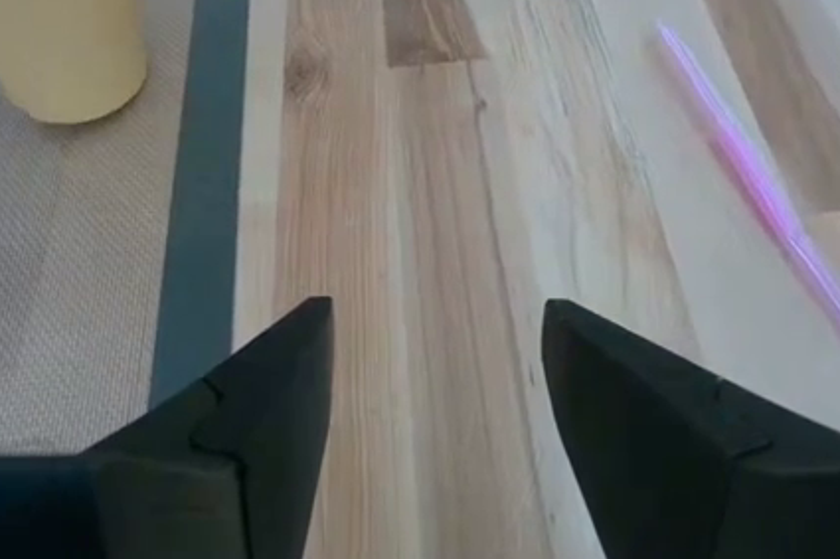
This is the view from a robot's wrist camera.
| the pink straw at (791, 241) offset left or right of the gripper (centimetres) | right by 12.0 |
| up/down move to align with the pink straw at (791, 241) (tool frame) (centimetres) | down by 2.4 |
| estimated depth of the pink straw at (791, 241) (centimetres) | 20.2 |
